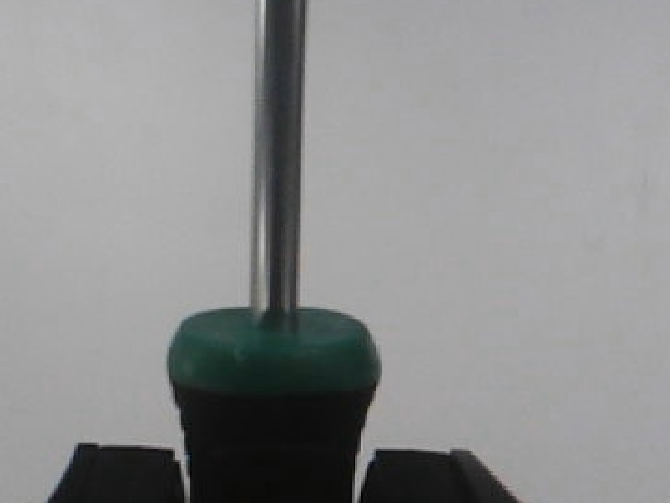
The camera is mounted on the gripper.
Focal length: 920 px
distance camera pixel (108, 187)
35.3 cm
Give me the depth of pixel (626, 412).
31.6 cm
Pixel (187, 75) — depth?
36.5 cm
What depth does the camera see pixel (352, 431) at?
9.8 cm
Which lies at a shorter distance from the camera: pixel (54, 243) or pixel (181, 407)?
pixel (181, 407)
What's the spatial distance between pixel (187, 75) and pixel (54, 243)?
8.4 cm
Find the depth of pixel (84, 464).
9.6 cm
